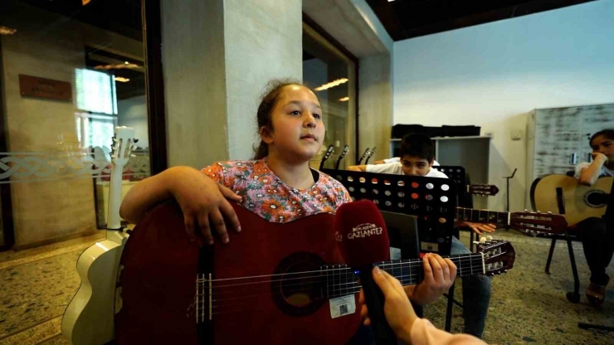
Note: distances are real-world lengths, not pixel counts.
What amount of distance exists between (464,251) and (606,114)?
3.27 meters

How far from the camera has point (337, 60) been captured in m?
4.17

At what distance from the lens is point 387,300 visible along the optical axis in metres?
0.56

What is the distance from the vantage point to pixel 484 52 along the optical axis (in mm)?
3898

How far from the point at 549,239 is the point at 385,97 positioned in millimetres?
2931

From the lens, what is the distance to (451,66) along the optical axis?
4105 mm

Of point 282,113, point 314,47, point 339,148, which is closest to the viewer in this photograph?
point 282,113

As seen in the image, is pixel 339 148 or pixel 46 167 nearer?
pixel 46 167

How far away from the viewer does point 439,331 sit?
49 cm

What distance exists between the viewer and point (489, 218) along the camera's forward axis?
150cm

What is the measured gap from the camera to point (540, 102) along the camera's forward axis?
3645 millimetres

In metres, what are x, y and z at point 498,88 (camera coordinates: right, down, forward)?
(2.83, -1.25, 3.85)

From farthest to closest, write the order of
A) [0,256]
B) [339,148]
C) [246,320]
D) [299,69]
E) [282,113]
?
[339,148]
[299,69]
[0,256]
[282,113]
[246,320]

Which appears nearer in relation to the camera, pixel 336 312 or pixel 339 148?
pixel 336 312

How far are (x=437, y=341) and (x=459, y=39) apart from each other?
4.78m

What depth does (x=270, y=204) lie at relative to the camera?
2.96 ft

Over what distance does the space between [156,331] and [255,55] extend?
145cm

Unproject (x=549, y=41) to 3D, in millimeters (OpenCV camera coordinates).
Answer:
(3320, -1799, 3555)

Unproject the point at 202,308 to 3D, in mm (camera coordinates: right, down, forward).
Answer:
(-280, 364, 694)

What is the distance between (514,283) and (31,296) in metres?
3.20

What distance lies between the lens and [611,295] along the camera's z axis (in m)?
1.94

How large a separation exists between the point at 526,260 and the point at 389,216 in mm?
2493

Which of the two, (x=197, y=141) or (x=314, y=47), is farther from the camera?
(x=314, y=47)
